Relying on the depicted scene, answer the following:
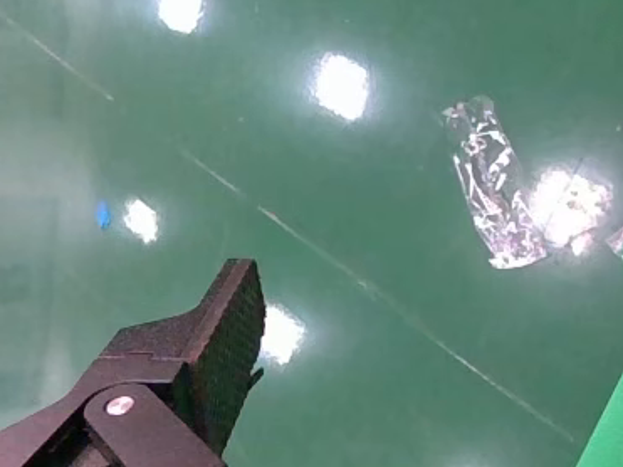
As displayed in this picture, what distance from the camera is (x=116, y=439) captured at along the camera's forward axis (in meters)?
0.104

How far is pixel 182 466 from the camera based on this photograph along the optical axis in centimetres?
9.7

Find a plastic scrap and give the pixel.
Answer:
(492,178)

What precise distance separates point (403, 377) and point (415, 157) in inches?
4.37

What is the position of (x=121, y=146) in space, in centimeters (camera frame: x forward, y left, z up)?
(60.8, 14.3, 6.7)

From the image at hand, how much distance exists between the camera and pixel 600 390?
0.906ft

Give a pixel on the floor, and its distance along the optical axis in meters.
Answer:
(496, 326), 0.316 meters

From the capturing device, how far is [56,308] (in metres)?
0.750

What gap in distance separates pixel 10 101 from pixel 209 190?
39.4 centimetres

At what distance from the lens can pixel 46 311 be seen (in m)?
0.771

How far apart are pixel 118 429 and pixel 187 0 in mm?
443

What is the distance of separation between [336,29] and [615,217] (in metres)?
0.187

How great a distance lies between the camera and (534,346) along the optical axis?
0.300 meters

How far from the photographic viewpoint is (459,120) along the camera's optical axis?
32.5 centimetres

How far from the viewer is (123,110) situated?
1.965 feet

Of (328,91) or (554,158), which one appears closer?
(554,158)

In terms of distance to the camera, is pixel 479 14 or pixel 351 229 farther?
pixel 351 229

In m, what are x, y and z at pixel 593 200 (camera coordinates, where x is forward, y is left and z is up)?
(0.271, -0.110, 0.013)

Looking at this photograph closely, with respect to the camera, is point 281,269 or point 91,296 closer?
point 281,269
